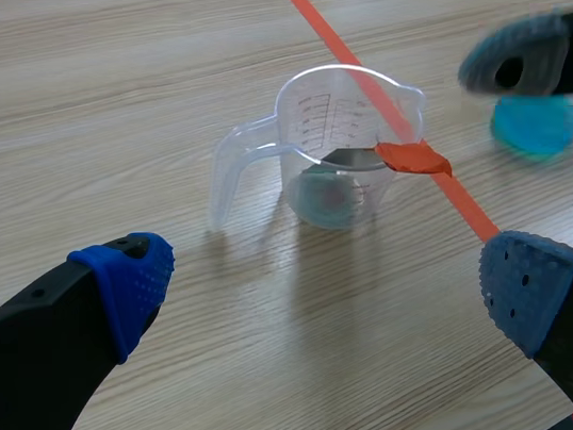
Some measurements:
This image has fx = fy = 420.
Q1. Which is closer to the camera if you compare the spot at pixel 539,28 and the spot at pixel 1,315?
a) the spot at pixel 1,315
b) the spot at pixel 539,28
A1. a

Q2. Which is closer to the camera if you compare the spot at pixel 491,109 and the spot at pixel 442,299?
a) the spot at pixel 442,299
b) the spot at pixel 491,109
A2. a

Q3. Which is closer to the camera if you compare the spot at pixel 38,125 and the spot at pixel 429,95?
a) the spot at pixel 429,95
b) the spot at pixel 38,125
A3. b

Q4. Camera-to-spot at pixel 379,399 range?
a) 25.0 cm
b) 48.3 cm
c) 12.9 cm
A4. a

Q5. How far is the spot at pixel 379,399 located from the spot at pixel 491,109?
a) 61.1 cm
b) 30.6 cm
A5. b

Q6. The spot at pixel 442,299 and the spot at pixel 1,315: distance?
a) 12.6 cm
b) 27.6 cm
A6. b

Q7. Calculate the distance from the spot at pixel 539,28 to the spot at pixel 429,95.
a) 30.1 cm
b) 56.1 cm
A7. a

